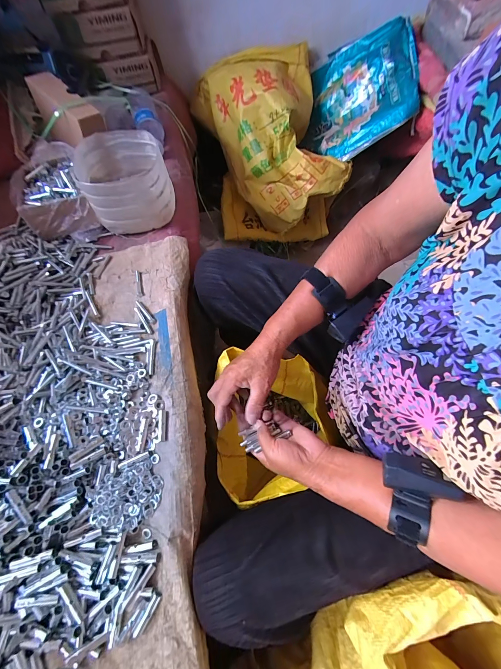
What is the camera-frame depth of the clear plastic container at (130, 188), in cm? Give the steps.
Edges: (124, 130), (124, 234)
Physical size across the view ≈ 20.4 cm
Size in pixels = 234 − 130 = 104 px
Focal length ≈ 280 px
Depth = focal length × physical size ÷ size in pixels = 280 × 20.4 ÷ 104 = 54.9 cm
